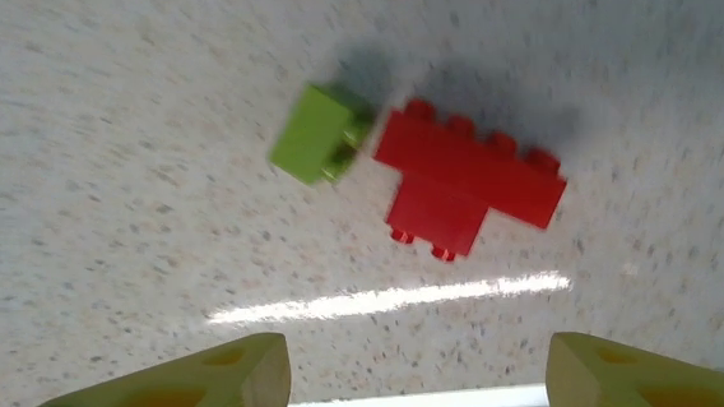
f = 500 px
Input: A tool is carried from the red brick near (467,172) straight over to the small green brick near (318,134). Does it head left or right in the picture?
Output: left
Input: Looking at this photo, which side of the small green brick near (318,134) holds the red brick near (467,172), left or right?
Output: right
